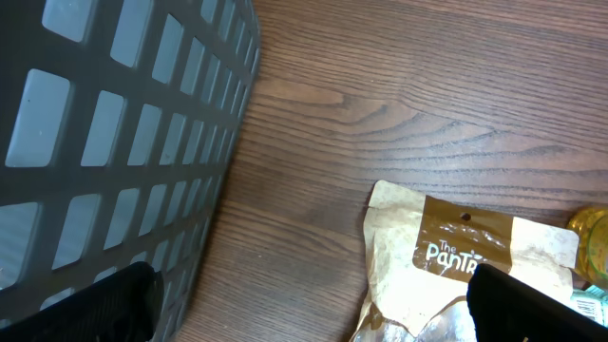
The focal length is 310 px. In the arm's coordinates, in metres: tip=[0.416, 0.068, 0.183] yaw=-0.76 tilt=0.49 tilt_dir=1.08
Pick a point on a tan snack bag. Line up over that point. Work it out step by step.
Tan snack bag: pixel (431, 237)
Spot straight below the gripper: (332, 213)
Offset right in the image ~ 0.079 m
Offset up in the image ~ -0.013 m
Image right, in the arm's axes = (cos(yaw), sin(yaw)) = (cos(-0.76), sin(-0.76)) = (0.725, -0.689)
Image up, in the arm's axes = (-sin(yaw), cos(yaw)) = (0.689, 0.725)
Move = offset right * image right + offset up * image up = 0.079 * (0.725, -0.689) + (-0.013) * (0.689, 0.725) = (0.048, -0.064) m
Goal = tip + move = (0.416, 0.068) + (0.048, -0.064) = (0.464, 0.004) m
Distance to move = sqrt(0.048**2 + (-0.064)**2) = 0.080 m
Lined up already (within 0.02 m)? 0.080 >= 0.02, so no
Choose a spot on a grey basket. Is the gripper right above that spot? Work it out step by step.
Grey basket: pixel (129, 71)
Spot straight below the gripper: (332, 213)
Offset right in the image ~ -0.068 m
Offset up in the image ~ 0.071 m
Image right, in the arm's axes = (cos(yaw), sin(yaw)) = (cos(-0.76), sin(-0.76)) = (0.725, -0.689)
Image up, in the arm's axes = (-sin(yaw), cos(yaw)) = (0.689, 0.725)
Move = offset right * image right + offset up * image up = -0.068 * (0.725, -0.689) + 0.071 * (0.689, 0.725) = (0.000, 0.098) m
Goal = tip + move = (0.416, 0.068) + (0.000, 0.098) = (0.416, 0.166) m
Distance to move = sqrt(0.000**2 + 0.098**2) = 0.098 m
Lined up (within 0.02 m)? 0.098 >= 0.02, so no
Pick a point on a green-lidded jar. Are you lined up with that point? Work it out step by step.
Green-lidded jar: pixel (587, 223)
Spot straight below the gripper: (332, 213)
Offset right in the image ~ 0.193 m
Offset up in the image ~ -0.001 m
Image right, in the arm's axes = (cos(yaw), sin(yaw)) = (cos(-0.76), sin(-0.76)) = (0.725, -0.689)
Image up, in the arm's axes = (-sin(yaw), cos(yaw)) = (0.689, 0.725)
Move = offset right * image right + offset up * image up = 0.193 * (0.725, -0.689) + (-0.001) * (0.689, 0.725) = (0.139, -0.134) m
Goal = tip + move = (0.416, 0.068) + (0.139, -0.134) = (0.555, -0.066) m
Distance to move = sqrt(0.139**2 + (-0.134)**2) = 0.193 m
Lined up (within 0.02 m)? 0.193 >= 0.02, so no
